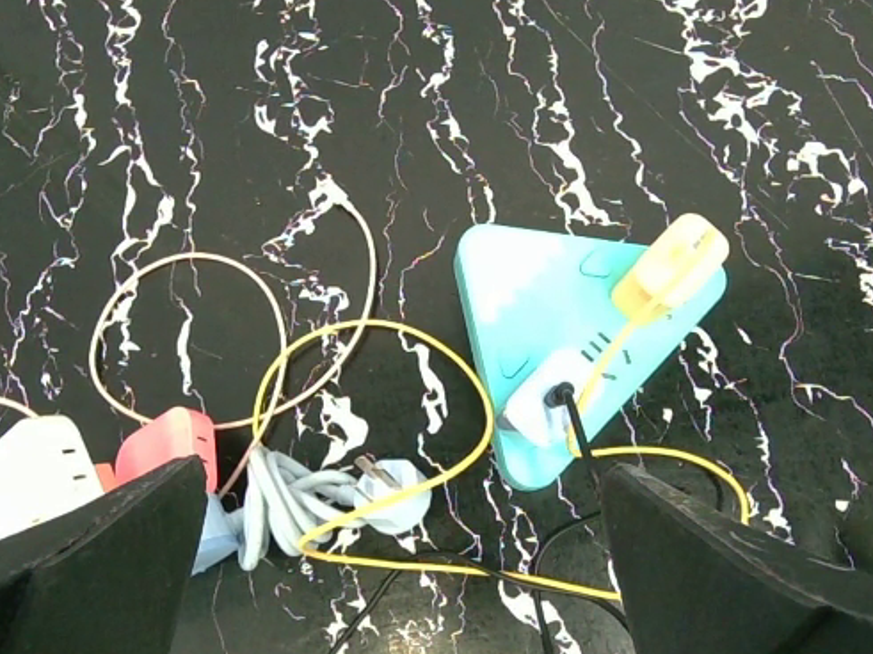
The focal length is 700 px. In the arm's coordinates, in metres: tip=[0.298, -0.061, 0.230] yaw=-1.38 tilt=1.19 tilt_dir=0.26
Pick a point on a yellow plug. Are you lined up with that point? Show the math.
Yellow plug: at (676, 267)
Spot straight below the gripper: (479, 554)
Offset right in the image ≈ 0.093 m
Offset up in the image ≈ 0.113 m
Image right, in the arm's axes = (cos(yaw), sin(yaw)) = (cos(-1.38), sin(-1.38)) = (0.190, -0.982)
Image up, in the arm's axes = (-sin(yaw), cos(yaw)) = (0.982, 0.190)
Move = offset right * image right + offset up * image up = 0.093 * (0.190, -0.982) + 0.113 * (0.982, 0.190) = (0.129, -0.070) m
Goal = tip + move = (0.298, -0.061) + (0.129, -0.070) = (0.427, -0.131) m
Length of the move = sqrt(0.129^2 + (-0.070)^2) = 0.147 m
Lined up (within 0.02 m)? 0.147 >= 0.02, so no
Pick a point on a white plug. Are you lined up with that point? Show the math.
White plug: at (36, 475)
Spot straight below the gripper: (479, 554)
Offset right in the image ≈ -0.183 m
Offset up in the image ≈ 0.025 m
Image right, in the arm's axes = (cos(yaw), sin(yaw)) = (cos(-1.38), sin(-1.38)) = (0.190, -0.982)
Image up, in the arm's axes = (-sin(yaw), cos(yaw)) = (0.982, 0.190)
Move = offset right * image right + offset up * image up = -0.183 * (0.190, -0.982) + 0.025 * (0.982, 0.190) = (-0.010, 0.184) m
Goal = tip + move = (0.298, -0.061) + (-0.010, 0.184) = (0.288, 0.123) m
Length of the move = sqrt((-0.010)^2 + 0.184^2) = 0.184 m
Lined up (within 0.02 m)? 0.184 >= 0.02, so no
